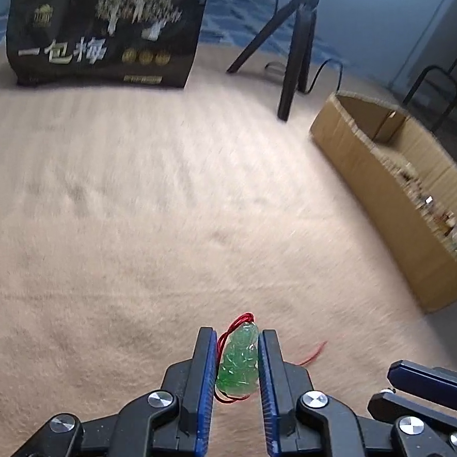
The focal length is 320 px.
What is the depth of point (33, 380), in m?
0.143
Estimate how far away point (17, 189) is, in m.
0.206
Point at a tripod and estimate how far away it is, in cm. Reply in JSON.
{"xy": [295, 56], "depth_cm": 33.6}
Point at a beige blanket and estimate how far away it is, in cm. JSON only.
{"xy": [78, 252], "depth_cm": 19.5}
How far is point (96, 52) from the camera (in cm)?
28.0
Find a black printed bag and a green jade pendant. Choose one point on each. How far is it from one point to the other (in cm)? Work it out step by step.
Black printed bag: at (104, 35), depth ≈ 27.1 cm
Green jade pendant: at (239, 367), depth ≈ 11.3 cm
Offset across the image ≈ 32.4 cm
Depth offset = 27.1 - 11.3 = 15.8 cm
Straight-line distance = sqrt(offset across the image^2 + depth offset^2) = sqrt(32.4^2 + 15.8^2) = 36.0 cm
